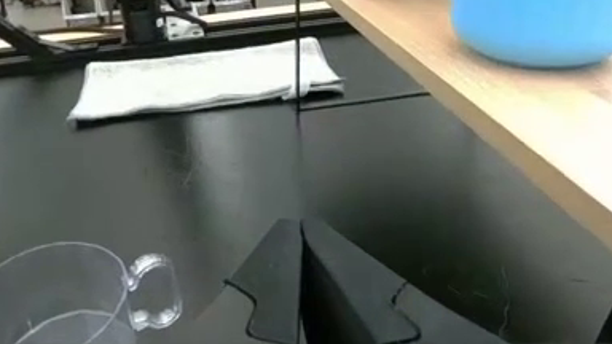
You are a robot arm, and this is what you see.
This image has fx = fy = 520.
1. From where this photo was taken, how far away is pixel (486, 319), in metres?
0.318 m
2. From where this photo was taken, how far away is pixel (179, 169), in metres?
0.455 m
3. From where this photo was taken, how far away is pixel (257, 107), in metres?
0.557 m
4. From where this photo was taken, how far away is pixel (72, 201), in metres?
0.415 m
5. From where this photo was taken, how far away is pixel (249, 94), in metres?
0.567 m
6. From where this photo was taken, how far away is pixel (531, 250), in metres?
0.366 m
